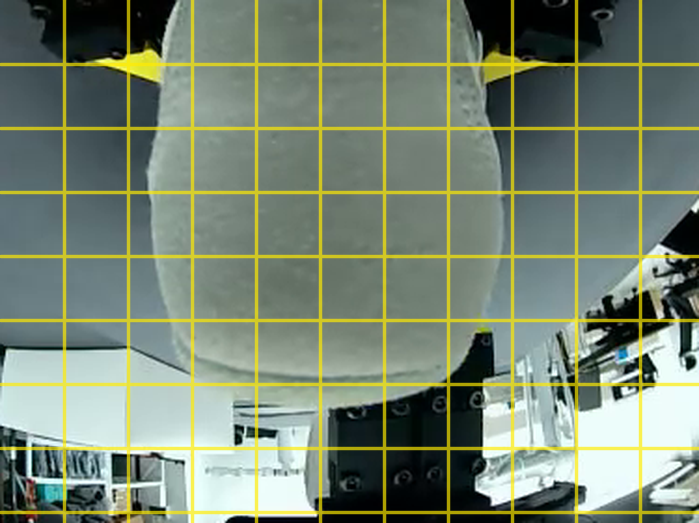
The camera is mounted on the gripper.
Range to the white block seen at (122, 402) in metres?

~0.42 m.

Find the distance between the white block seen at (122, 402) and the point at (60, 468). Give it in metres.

~3.41 m.

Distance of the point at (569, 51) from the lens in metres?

~0.07 m.

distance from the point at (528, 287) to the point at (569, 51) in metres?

~0.38 m.

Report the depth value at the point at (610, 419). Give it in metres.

~4.06 m.

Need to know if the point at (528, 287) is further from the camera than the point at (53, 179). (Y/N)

Y.

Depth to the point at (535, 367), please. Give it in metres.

~1.94 m.

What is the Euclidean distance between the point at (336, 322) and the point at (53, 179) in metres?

~0.20 m.

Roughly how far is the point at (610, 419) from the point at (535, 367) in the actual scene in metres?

~3.61 m.

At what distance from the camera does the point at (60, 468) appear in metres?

~2.39 m.

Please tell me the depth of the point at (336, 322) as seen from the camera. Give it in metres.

~0.05 m.

